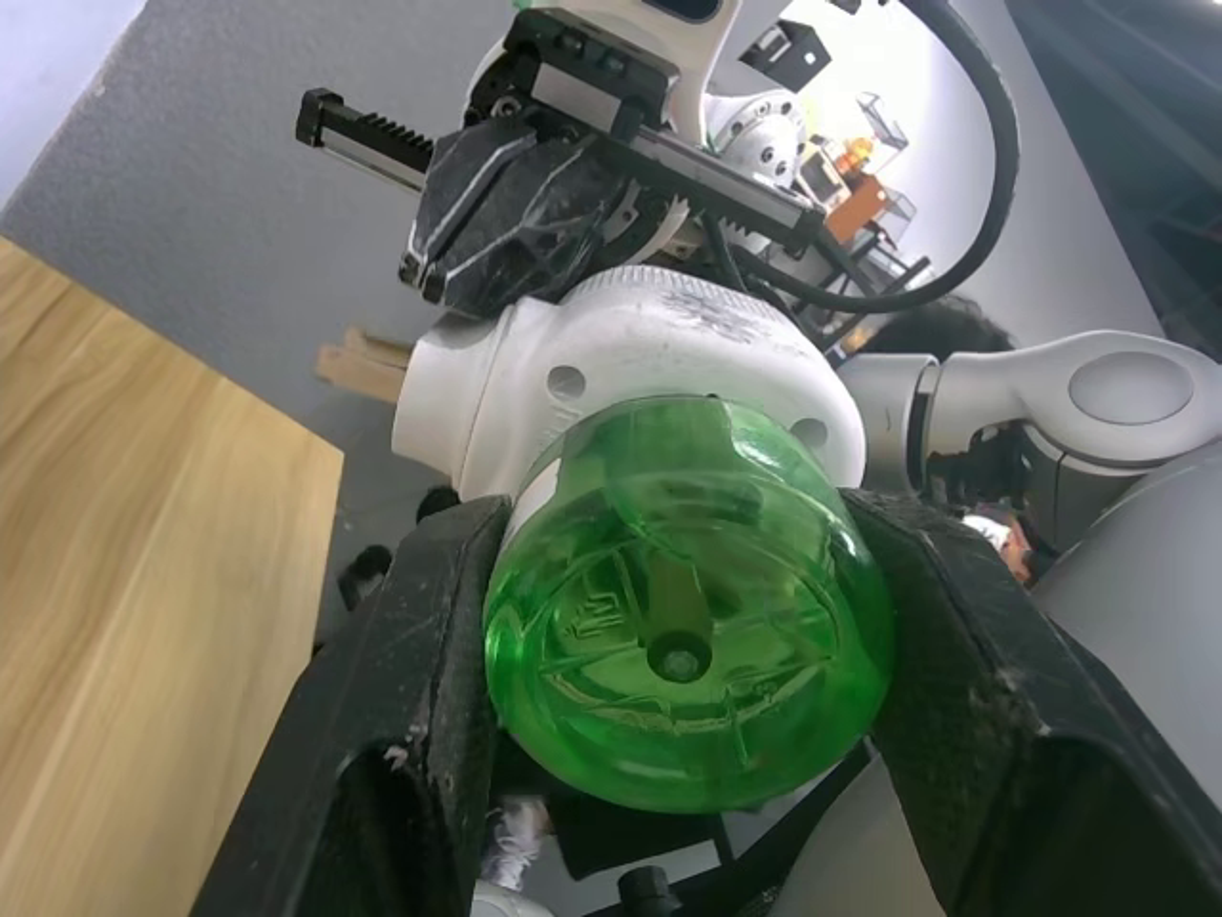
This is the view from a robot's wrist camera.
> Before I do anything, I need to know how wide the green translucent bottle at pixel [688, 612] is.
4.1 cm
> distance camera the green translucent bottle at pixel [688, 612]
7.7 cm
